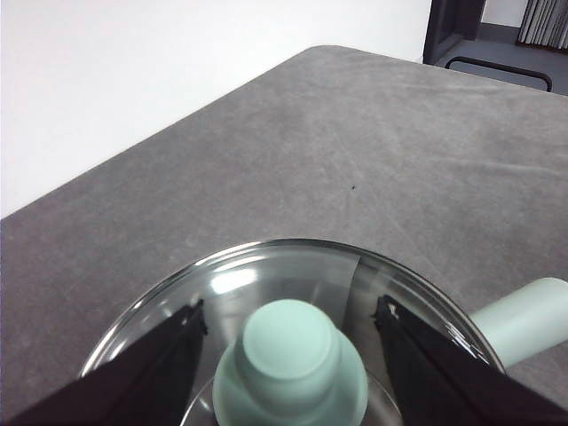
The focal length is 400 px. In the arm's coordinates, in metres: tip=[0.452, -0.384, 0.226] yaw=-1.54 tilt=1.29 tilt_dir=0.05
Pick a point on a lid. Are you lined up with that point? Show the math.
Lid: pixel (342, 279)
Going straight down, the gripper lands at: (294, 310)
Error right in the image ≈ 0.021 m
Error up in the image ≈ 0.057 m
Image right, in the arm's axes = (cos(yaw), sin(yaw)) = (cos(-1.54), sin(-1.54)) = (0.031, -1.000)
Image up, in the arm's axes = (-sin(yaw), cos(yaw)) = (1.000, 0.031)
Move = error right * image right + error up * image up = 0.021 * (0.031, -1.000) + 0.057 * (1.000, 0.031) = (0.058, -0.019) m
New position = tip + move = (0.452, -0.384) + (0.058, -0.019) = (0.510, -0.403) m
Length of the move = sqrt(0.058^2 + (-0.019)^2) = 0.061 m
Lined up (within 0.02 m)? 0.061 >= 0.02, so no
